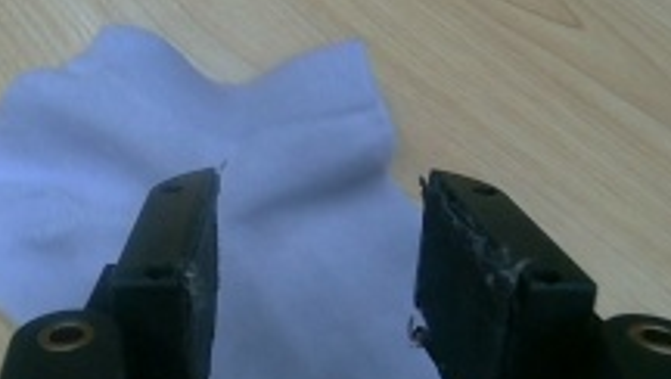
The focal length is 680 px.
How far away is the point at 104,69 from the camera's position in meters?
0.152

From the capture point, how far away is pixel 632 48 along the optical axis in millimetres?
196

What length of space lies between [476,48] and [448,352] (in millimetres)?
113

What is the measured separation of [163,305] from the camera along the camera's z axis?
72 mm

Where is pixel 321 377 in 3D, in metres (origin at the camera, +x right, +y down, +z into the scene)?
(-0.003, 0.039, 0.141)

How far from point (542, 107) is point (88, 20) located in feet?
0.388

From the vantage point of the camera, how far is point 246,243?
0.150m

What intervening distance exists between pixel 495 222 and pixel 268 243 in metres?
0.073

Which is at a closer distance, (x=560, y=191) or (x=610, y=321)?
(x=610, y=321)

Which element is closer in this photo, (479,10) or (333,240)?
(333,240)

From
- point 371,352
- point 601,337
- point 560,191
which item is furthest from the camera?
point 560,191

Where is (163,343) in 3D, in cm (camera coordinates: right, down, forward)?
(-1.9, 1.7, 7.3)

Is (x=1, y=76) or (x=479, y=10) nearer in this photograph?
(x=1, y=76)

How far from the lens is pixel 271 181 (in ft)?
0.497

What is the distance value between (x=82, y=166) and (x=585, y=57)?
135 mm

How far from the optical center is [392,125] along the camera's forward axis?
0.558 feet

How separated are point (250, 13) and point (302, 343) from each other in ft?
0.283

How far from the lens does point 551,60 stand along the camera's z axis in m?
0.188

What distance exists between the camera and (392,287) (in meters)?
0.153

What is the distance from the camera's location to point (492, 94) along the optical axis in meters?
0.180

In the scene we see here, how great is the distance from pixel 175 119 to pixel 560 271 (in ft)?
0.330

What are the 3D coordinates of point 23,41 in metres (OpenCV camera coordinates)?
(-0.077, -0.037, 0.160)

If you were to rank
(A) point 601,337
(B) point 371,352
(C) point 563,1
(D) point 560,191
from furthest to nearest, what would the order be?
(C) point 563,1, (D) point 560,191, (B) point 371,352, (A) point 601,337
